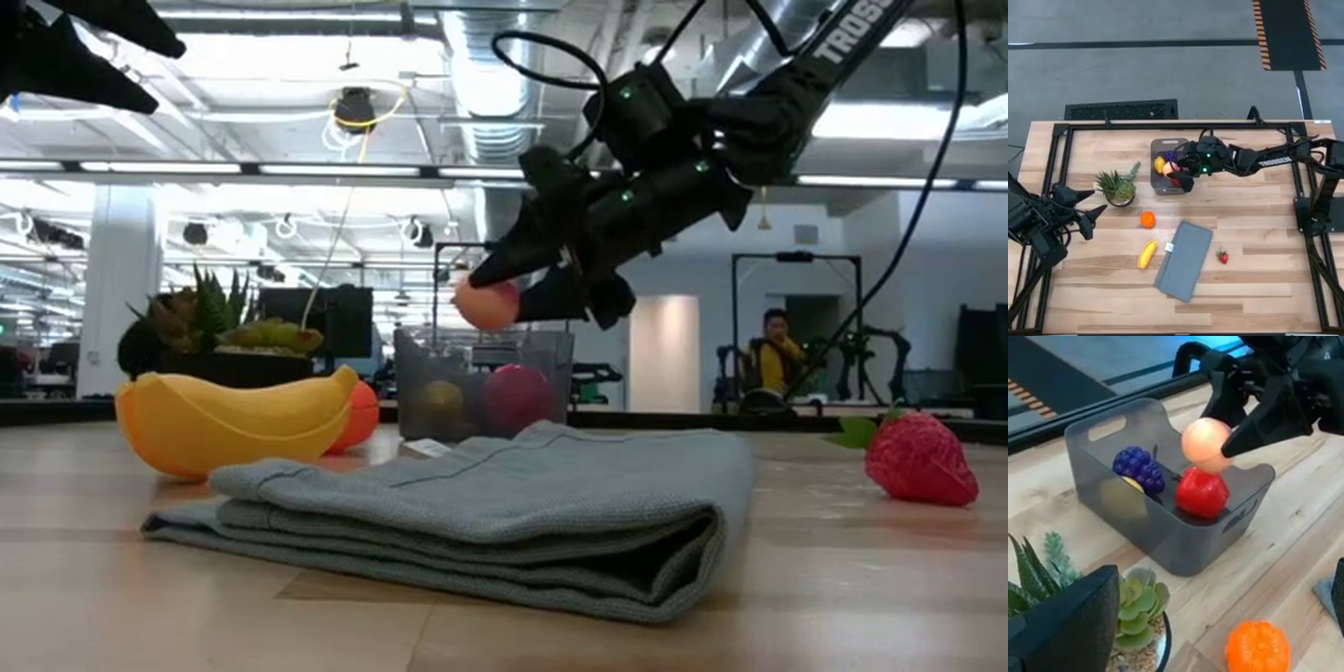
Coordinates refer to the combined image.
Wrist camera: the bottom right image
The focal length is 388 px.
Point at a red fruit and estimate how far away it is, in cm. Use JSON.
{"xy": [1203, 492], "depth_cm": 41.4}
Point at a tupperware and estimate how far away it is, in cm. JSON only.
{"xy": [1159, 484], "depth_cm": 44.4}
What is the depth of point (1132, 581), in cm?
27.8
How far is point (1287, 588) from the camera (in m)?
0.398
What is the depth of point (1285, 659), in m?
0.303
